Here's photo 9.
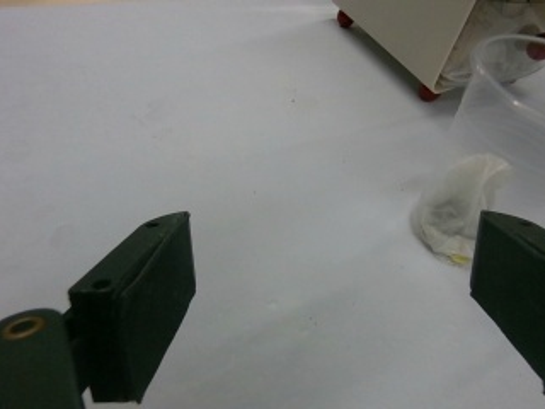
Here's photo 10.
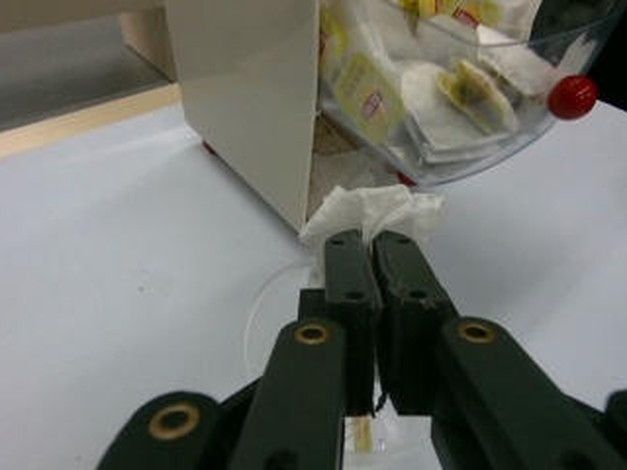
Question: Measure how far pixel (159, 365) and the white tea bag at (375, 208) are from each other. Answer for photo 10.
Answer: 6.0 in.

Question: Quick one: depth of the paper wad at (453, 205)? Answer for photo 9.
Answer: 6.8 in.

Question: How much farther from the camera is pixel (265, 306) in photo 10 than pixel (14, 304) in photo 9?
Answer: 3.7 in.

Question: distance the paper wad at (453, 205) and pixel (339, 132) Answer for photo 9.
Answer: 3.8 in.

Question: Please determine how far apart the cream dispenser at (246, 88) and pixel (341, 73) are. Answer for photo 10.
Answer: 3.2 in.

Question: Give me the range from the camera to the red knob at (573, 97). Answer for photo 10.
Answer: 6.2 in.

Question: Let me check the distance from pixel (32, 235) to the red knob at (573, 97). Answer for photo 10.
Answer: 12.0 in.

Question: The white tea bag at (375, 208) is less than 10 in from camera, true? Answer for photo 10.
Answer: Yep.

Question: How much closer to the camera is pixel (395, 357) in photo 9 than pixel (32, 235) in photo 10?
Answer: 4.9 in.

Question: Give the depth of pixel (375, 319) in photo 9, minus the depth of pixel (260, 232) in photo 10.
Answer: -5.0 in.

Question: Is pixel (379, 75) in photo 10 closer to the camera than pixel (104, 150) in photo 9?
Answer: Yep.

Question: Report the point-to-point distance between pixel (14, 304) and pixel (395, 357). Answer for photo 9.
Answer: 6.1 in.

